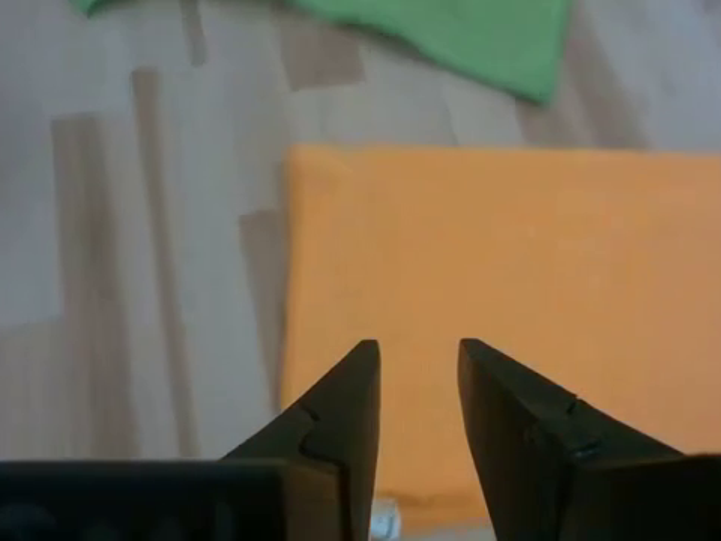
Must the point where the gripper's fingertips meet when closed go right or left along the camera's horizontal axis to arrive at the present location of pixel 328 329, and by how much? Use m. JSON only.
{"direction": "left", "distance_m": 0.029}

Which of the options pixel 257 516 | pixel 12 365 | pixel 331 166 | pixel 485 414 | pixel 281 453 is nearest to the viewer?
pixel 257 516

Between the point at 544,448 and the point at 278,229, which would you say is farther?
the point at 278,229

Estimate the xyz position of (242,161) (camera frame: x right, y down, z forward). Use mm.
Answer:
(-64, -60, 269)

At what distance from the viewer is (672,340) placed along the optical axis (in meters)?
0.265

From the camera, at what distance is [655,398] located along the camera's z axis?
253 mm

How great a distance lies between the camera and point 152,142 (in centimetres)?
26.7

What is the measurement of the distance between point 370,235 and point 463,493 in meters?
0.136

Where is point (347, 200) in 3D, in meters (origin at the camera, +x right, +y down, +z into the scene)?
(-0.007, -0.038, 0.268)

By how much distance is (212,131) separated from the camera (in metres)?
0.273

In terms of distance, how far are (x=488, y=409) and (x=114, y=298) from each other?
8.22 inches

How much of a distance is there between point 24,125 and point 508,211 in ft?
0.875

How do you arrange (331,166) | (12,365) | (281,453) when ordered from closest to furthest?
1. (281,453)
2. (12,365)
3. (331,166)

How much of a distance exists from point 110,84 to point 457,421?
0.261 metres

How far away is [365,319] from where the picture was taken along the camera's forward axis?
0.817ft

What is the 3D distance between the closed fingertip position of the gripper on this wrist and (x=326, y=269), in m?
0.150

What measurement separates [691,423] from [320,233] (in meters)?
0.221

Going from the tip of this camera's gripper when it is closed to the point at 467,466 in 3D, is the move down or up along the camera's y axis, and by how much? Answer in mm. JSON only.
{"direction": "down", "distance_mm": 75}

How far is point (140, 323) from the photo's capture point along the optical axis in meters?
0.236

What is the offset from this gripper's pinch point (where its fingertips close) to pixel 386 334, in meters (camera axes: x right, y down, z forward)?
(0.000, 0.013, 0.139)

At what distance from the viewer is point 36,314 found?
0.232 metres

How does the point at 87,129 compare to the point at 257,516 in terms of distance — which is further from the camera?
the point at 87,129

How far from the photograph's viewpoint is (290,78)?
0.290 metres

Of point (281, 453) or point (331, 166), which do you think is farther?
point (331, 166)

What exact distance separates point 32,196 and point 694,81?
41.7cm

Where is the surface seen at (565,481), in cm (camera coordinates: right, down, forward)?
(2.6, 2.7, 6.0)

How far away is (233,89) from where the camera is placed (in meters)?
0.283
